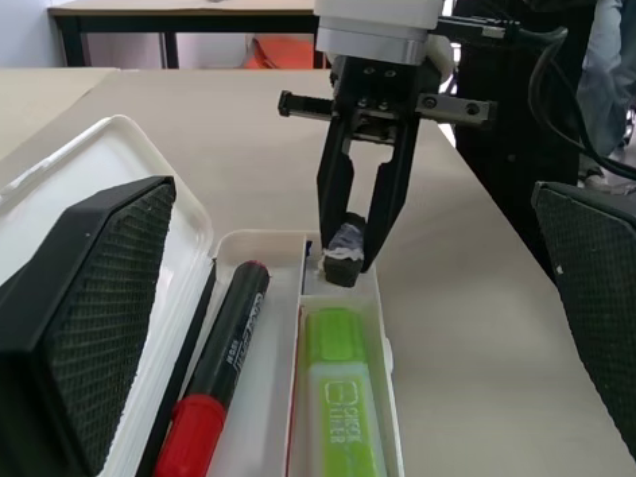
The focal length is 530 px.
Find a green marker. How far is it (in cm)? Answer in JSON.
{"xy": [344, 426], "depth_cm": 18.2}
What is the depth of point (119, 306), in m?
0.075
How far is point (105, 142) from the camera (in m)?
0.250
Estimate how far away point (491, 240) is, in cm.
33.1
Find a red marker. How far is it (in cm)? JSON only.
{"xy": [201, 411], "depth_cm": 18.6}
